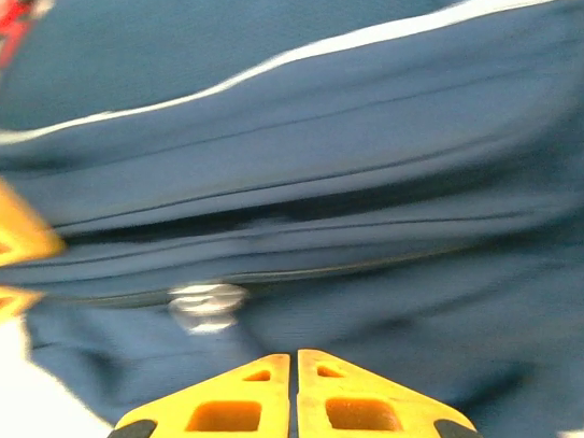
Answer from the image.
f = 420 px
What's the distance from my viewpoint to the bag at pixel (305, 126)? ~151 mm
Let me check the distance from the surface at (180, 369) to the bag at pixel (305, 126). ~117 mm
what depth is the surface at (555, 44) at ~130 mm
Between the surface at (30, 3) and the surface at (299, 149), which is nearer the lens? the surface at (299, 149)
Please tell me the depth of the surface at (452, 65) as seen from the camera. ~137 mm
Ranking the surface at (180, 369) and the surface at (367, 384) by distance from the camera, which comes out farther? the surface at (180, 369)
